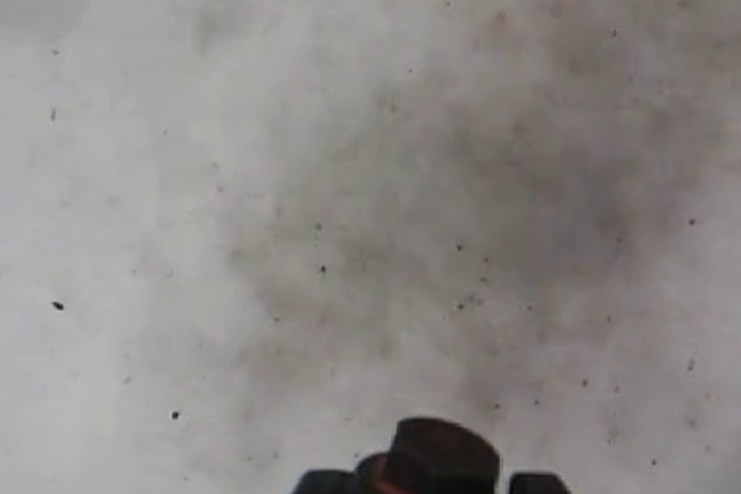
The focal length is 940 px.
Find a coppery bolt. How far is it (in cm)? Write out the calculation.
Position in the image: (439, 464)
Endpoints: (392, 450), (495, 491)
Apparent size = √((495 − 392)² + (491 − 450)²) = 111 px
Real size ≈ 1.3 cm
Depth = focal length × real size ÷ apparent size = 940 × 1.3 ÷ 111 = 11.0 cm
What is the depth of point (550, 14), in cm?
19.5
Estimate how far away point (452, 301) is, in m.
0.198
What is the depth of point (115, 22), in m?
0.212
